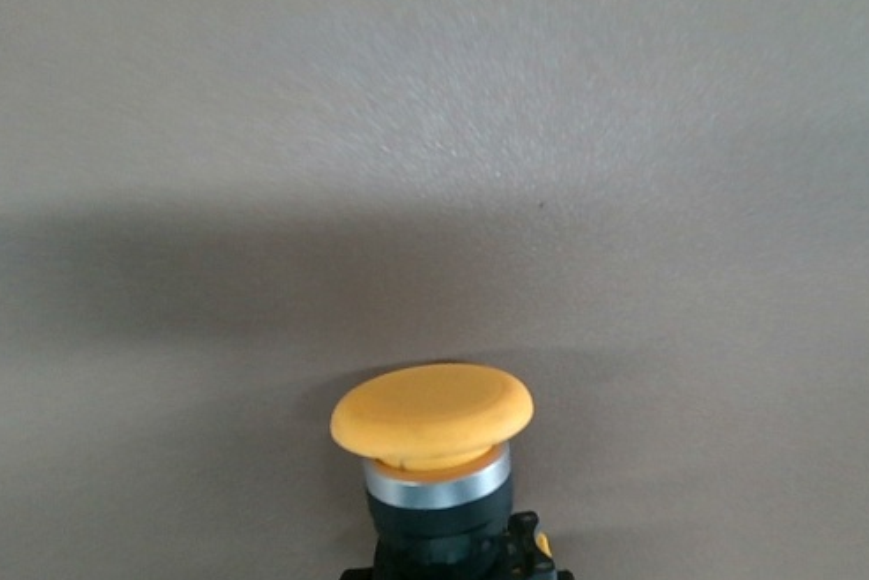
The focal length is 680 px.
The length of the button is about 4 cm.
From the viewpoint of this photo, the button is 13 cm away.
